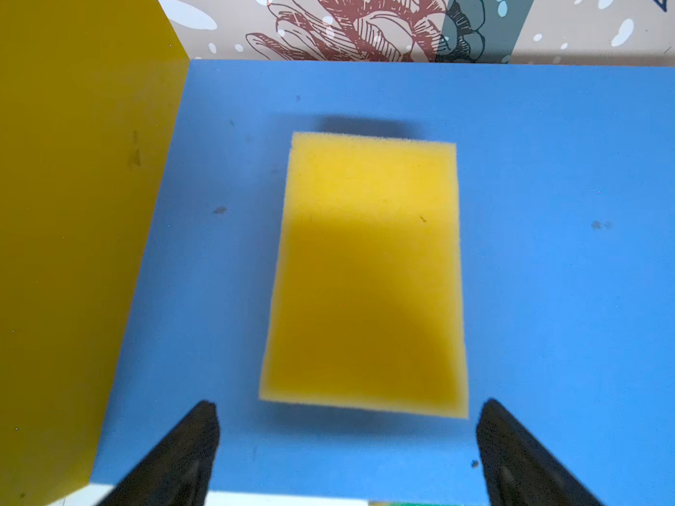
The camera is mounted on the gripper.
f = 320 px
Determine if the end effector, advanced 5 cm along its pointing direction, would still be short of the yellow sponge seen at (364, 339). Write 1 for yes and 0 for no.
0

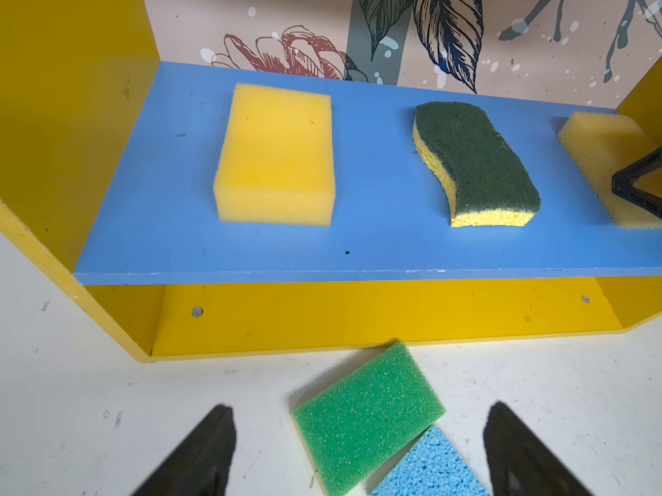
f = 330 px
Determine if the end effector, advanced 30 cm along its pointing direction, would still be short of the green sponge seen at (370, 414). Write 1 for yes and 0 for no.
0

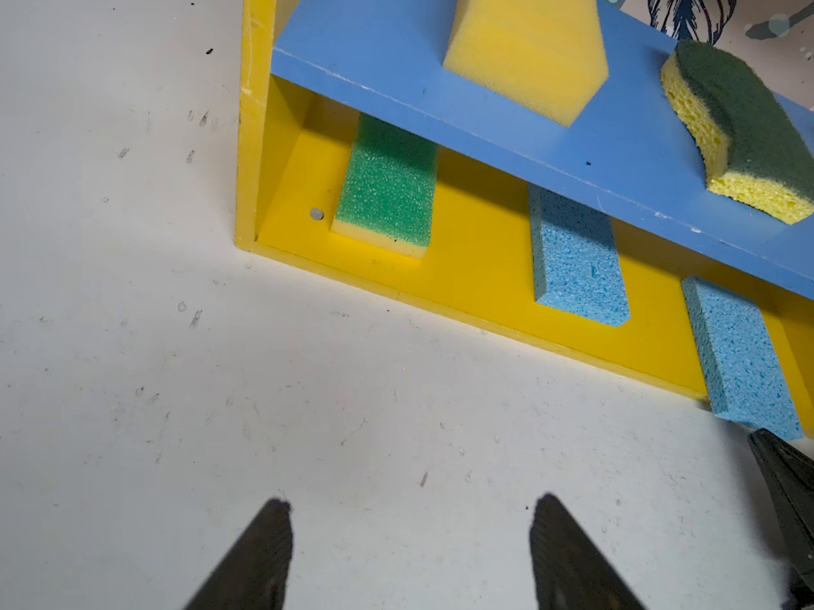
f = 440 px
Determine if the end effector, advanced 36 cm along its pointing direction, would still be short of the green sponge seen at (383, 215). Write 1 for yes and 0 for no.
0

